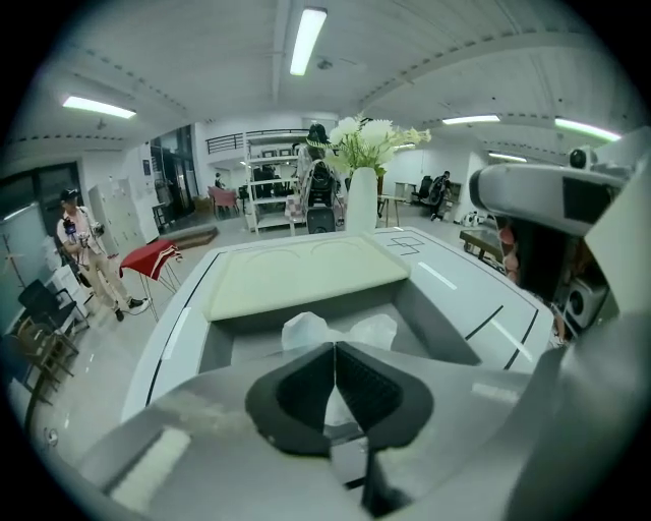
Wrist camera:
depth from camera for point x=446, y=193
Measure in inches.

138.9 inches

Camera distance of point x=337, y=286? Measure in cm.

16.2 centimetres

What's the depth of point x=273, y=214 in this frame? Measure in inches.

133.6 inches

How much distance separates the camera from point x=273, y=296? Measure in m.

0.147 metres

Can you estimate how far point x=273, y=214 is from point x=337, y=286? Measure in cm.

367.1 centimetres

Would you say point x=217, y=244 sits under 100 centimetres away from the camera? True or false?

false

